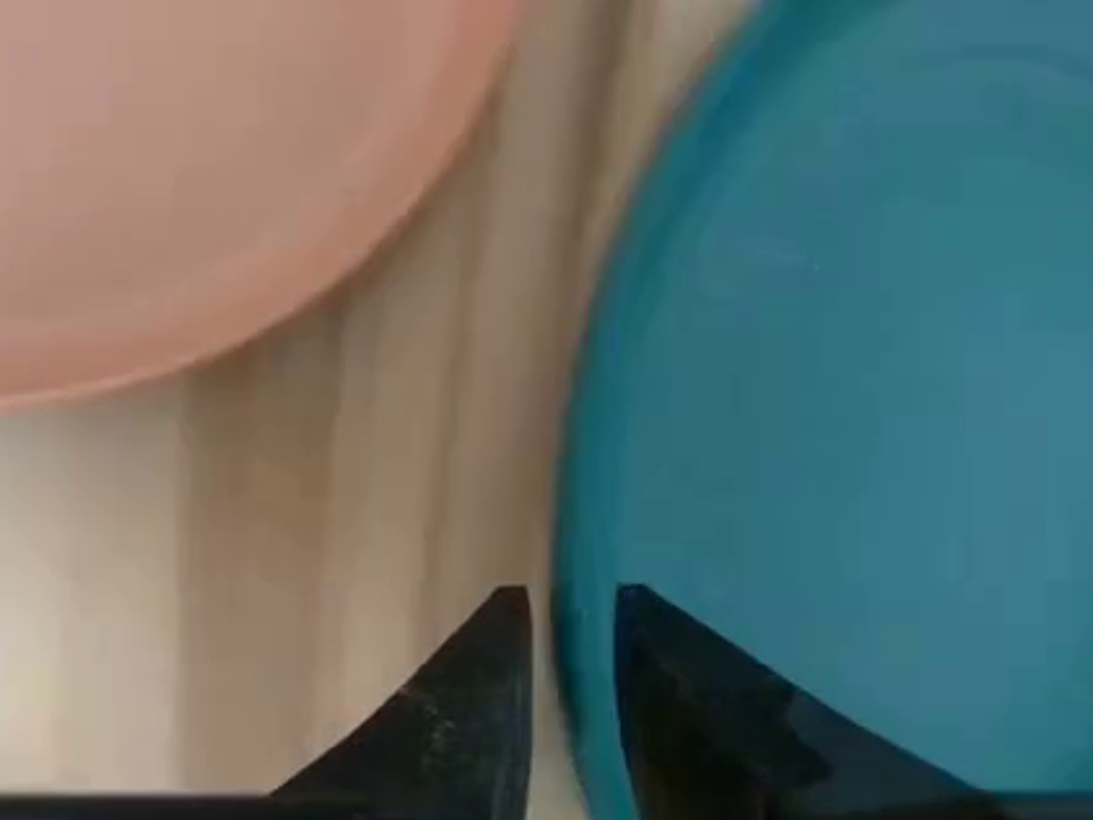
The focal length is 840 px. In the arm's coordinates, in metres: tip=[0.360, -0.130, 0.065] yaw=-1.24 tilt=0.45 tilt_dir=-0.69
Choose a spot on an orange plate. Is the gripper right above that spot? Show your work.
Orange plate: at (24, 193)
Spot straight below the gripper: (420, 517)
Gap right in the picture ≈ -0.069 m
Gap up in the picture ≈ 0.060 m
Picture right, in the arm's axes = (cos(yaw), sin(yaw)) = (cos(-1.24), sin(-1.24)) = (0.325, -0.946)
Picture up, in the arm's axes = (-sin(yaw), cos(yaw)) = (0.946, 0.325)
Move = gap right × picture right + gap up × picture up = -0.069 × (0.325, -0.946) + 0.060 × (0.946, 0.325) = (0.034, 0.085) m
New position = tip + move = (0.360, -0.130) + (0.034, 0.085) = (0.394, -0.045) m
Distance to move = √(0.034² + 0.085²) = 0.092 m
Lined up (within 0.02 m)? 0.092 ≥ 0.02, so no
